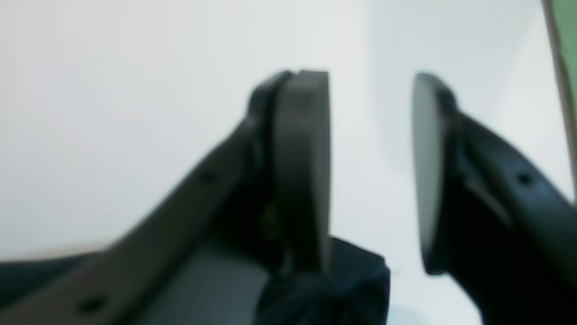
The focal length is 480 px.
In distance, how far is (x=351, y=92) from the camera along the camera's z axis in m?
0.251

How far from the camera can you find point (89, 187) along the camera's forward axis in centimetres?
20.9

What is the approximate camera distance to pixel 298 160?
8.7 cm

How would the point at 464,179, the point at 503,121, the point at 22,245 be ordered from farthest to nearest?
1. the point at 503,121
2. the point at 22,245
3. the point at 464,179

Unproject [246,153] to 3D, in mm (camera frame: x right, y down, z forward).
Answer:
(-7, -2, 89)

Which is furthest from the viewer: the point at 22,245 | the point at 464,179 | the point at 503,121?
the point at 503,121

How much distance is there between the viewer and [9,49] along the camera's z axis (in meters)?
0.217

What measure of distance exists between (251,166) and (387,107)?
17.8 centimetres

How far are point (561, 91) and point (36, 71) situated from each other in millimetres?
290

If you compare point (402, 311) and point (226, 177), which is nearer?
point (226, 177)

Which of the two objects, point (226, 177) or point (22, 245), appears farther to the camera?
point (22, 245)

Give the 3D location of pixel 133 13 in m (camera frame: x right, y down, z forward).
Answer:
(-0.070, -0.070, 0.235)

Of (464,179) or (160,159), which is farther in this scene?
(160,159)

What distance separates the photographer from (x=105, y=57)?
22.5 centimetres

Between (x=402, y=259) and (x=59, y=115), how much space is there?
0.165 metres

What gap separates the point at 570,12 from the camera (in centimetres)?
30.1

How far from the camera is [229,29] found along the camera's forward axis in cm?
24.5

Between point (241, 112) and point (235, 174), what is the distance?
5.96 inches

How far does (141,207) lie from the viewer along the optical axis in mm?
211

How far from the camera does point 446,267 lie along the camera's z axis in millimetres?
96

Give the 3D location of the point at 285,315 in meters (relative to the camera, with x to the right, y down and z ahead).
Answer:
(0.000, 0.064, 0.207)

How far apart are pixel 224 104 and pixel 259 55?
0.033 meters

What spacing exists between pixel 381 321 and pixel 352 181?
67 millimetres
